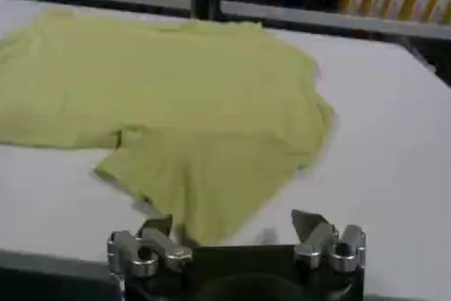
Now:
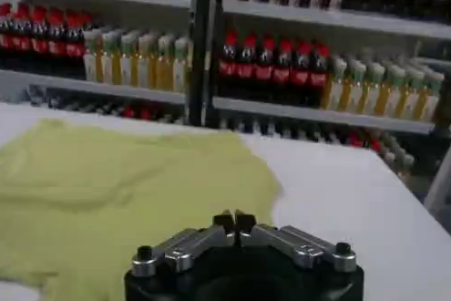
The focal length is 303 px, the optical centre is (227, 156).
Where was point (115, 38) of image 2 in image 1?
out of view
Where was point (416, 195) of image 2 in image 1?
hidden
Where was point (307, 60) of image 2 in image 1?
out of view
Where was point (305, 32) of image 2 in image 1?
out of view
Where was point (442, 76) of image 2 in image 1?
out of view
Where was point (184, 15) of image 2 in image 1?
out of view
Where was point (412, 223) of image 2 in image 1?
[446, 105]
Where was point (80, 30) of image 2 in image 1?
out of view
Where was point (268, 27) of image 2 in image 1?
out of view
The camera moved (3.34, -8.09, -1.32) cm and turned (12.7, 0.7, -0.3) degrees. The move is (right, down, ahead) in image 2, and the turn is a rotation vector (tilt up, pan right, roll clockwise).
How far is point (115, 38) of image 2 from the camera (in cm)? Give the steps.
Same point in image 1: out of view, so can't triangulate
Depth by eye ≈ 118.1 cm
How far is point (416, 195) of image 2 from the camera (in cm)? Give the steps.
Same point in image 1: hidden, so can't triangulate
Depth by eye ≈ 129.9 cm
